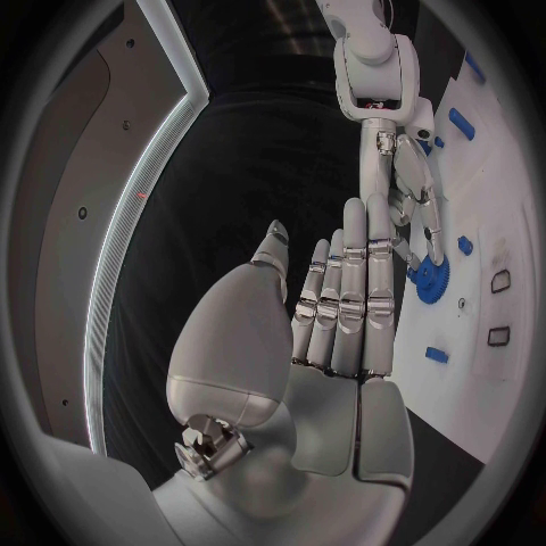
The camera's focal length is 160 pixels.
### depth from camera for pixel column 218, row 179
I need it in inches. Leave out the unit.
29

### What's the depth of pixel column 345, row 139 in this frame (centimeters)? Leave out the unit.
62

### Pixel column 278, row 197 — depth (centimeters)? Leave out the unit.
64

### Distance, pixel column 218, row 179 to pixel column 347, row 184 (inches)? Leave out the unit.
25

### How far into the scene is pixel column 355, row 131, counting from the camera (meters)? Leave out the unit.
0.62

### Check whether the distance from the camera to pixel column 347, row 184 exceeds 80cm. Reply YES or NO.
NO.

